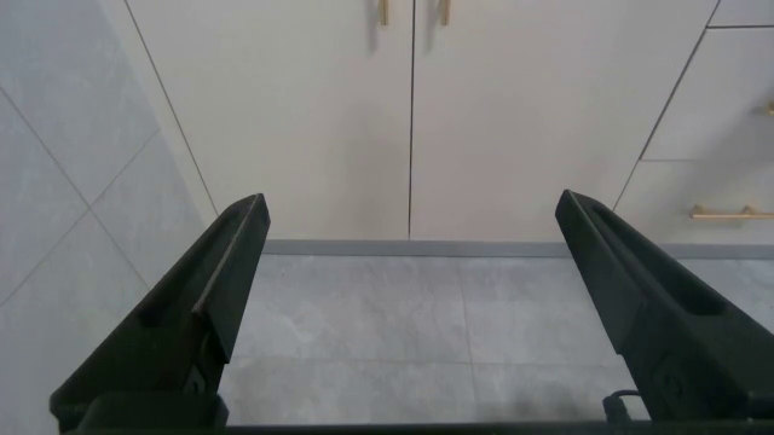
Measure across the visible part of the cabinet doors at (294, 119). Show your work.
Real size ≈ 40.0 cm
Endpoints: (179, 119), (409, 119)
Size in pixels = 409 − 179 = 230 px
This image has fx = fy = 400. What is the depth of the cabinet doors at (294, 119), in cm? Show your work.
Distance from the camera = focal length × real size / size in pixels = 400 × 40.0 / 230 = 69.6 cm
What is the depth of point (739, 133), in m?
0.660
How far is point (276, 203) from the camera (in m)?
0.829
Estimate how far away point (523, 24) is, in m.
0.548
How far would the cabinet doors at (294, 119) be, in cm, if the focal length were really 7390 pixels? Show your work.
Distance from the camera = focal length × real size / size in pixels = 7390 × 40.0 / 230 = 1285.2 cm
